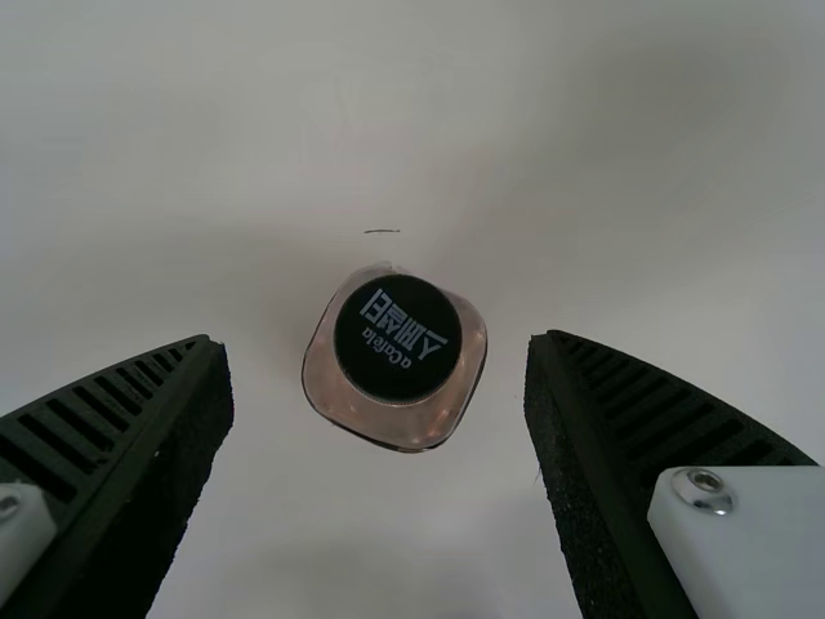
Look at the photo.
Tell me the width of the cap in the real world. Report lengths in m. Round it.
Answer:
Around 0.04 m
